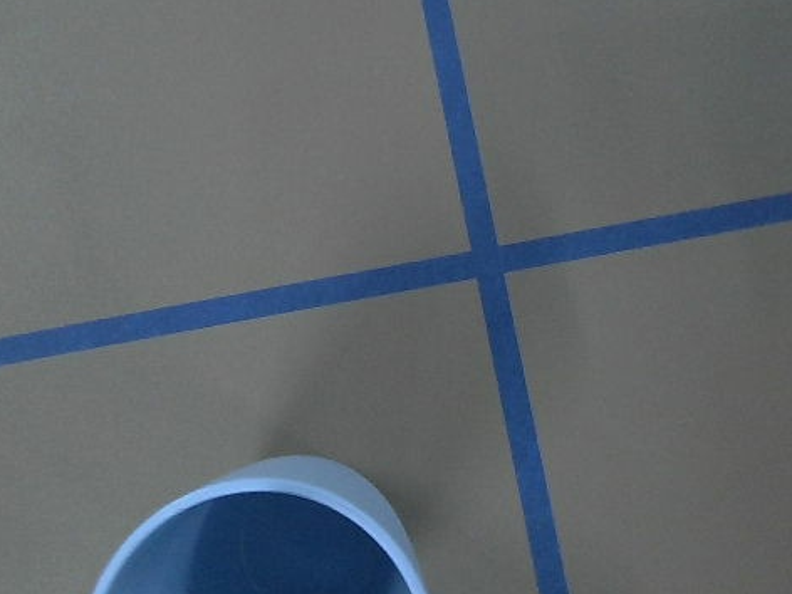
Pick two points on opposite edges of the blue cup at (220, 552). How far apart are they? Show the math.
Actual span ~ 7.0 cm
Endpoints: (116, 552), (411, 552)
Span in pixels = 411 - 116 = 295 px
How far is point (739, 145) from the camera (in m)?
0.283
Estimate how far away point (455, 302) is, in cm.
28.1
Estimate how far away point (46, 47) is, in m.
0.296
